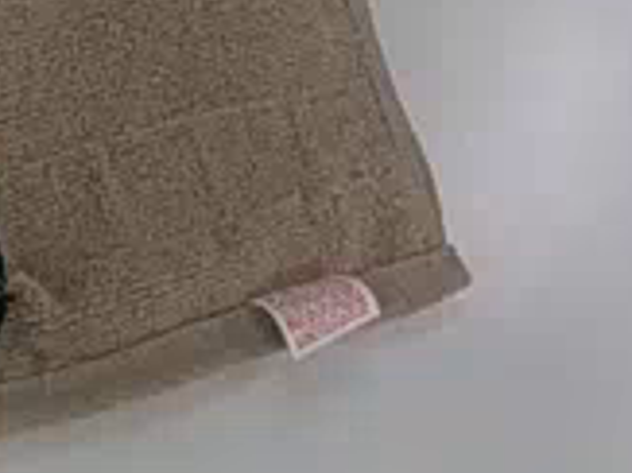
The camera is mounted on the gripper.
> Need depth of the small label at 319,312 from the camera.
approximately 0.237 m
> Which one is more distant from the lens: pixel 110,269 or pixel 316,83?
pixel 316,83
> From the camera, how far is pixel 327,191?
approximately 0.254 m
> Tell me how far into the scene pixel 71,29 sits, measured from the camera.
approximately 0.230 m
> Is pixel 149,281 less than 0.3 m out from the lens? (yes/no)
yes
